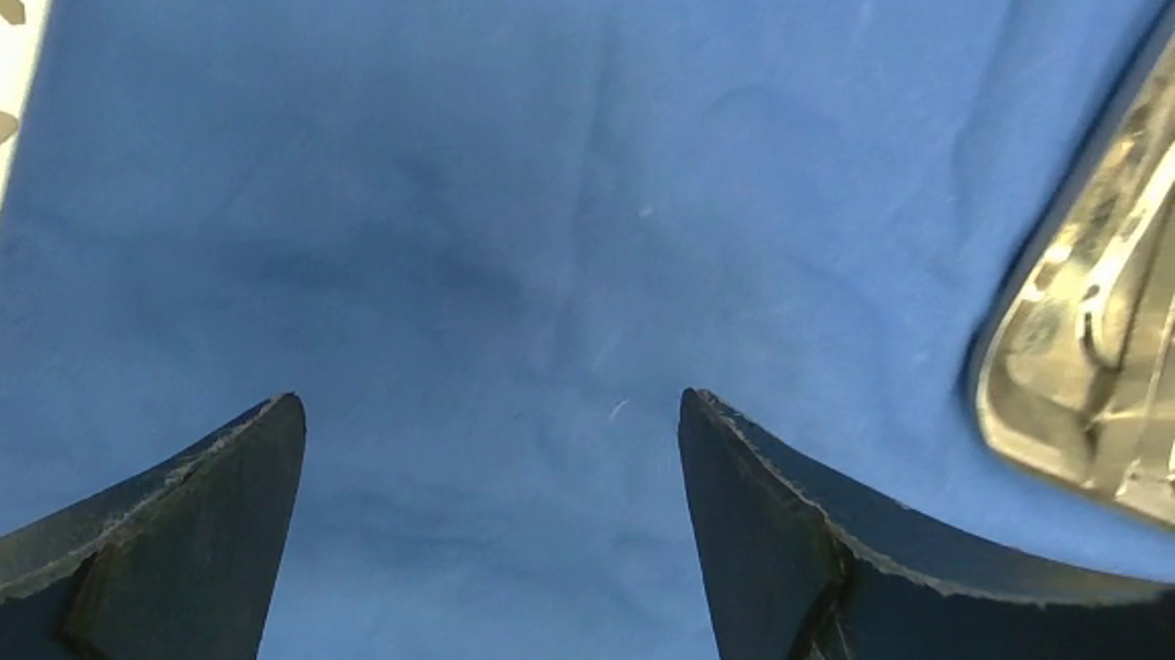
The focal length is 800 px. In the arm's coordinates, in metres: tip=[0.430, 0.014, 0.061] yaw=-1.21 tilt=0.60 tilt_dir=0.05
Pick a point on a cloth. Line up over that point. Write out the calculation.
Cloth: pixel (479, 113)
Where the gripper would land: (464, 328)
Offset right in the image: about 0.004 m
Offset up in the image: about 0.050 m
Image right, in the arm's axes = (cos(yaw), sin(yaw)) = (cos(-1.21), sin(-1.21)) = (0.353, -0.936)
Image up, in the arm's axes = (-sin(yaw), cos(yaw)) = (0.936, 0.353)
Move = offset right * image right + offset up * image up = 0.004 * (0.353, -0.936) + 0.050 * (0.936, 0.353) = (0.048, 0.014) m
New position = tip + move = (0.430, 0.014) + (0.048, 0.014) = (0.478, 0.028) m
Length of the move = sqrt(0.048^2 + 0.014^2) = 0.050 m
Lined up before moving (within 0.02 m)? 0.050 >= 0.02, so no
